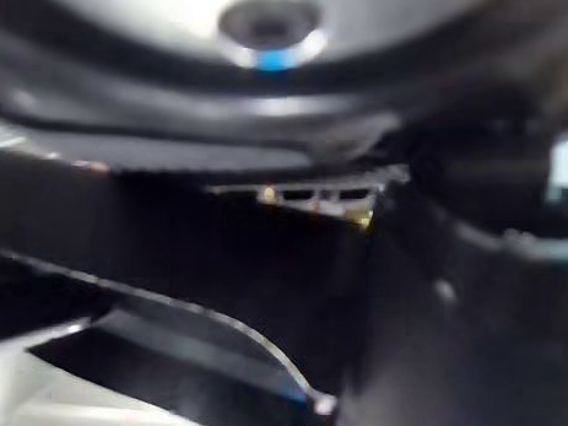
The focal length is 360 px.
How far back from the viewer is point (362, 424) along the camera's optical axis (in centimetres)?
6.5

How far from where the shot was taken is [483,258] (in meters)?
0.04

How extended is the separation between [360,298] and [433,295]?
2.6 cm

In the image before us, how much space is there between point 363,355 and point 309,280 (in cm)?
2.7

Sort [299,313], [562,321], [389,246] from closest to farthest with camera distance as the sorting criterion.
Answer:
[562,321] → [389,246] → [299,313]

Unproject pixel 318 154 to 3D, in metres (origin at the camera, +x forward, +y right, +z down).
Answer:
(0.055, 0.005, -0.008)

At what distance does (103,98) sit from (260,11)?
0.87 inches

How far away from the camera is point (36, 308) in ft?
0.43

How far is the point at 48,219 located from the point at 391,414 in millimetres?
87

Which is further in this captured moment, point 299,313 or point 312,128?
point 299,313

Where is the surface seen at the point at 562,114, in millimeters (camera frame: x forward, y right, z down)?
(44, 31, -11)

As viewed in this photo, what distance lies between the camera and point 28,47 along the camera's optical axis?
4.0 centimetres

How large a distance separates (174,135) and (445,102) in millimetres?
37

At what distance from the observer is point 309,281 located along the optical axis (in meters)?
0.09

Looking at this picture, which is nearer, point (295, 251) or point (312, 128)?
point (312, 128)

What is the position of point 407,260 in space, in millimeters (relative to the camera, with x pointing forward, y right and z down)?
(53, 18, 7)

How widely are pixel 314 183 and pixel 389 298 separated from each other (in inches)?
0.97

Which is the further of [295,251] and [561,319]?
[295,251]

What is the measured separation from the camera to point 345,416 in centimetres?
7.2

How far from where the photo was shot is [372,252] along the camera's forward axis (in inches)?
2.53

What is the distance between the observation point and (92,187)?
0.297ft

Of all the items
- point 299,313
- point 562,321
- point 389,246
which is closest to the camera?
point 562,321

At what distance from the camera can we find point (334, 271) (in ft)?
0.30
